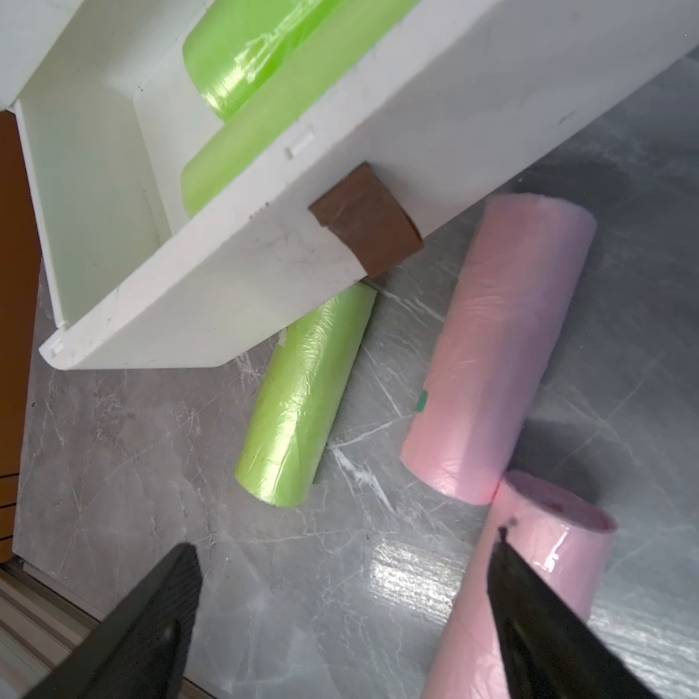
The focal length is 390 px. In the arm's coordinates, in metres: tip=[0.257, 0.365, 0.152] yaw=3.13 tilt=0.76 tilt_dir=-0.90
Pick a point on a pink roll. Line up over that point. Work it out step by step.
Pink roll: at (498, 357)
Where the gripper would land: (447, 486)
Gap right in the image ≈ 0.022 m
Gap up in the image ≈ 0.052 m
Image right, in the arm's axes = (cos(yaw), sin(yaw)) = (cos(3.13), sin(3.13)) = (-1.000, 0.012)
Image up, in the arm's axes = (-sin(yaw), cos(yaw)) = (-0.012, -1.000)
Move = gap right × image right + gap up × image up = 0.022 × (-1.000, 0.012) + 0.052 × (-0.012, -1.000) = (-0.023, -0.052) m
Target = tip + move = (0.257, 0.365) + (-0.023, -0.052) = (0.234, 0.313) m
Length of the move = √((-0.023)² + (-0.052)²) = 0.057 m
Lined up before moving (within 0.02 m)? 0.057 ≥ 0.02, so no
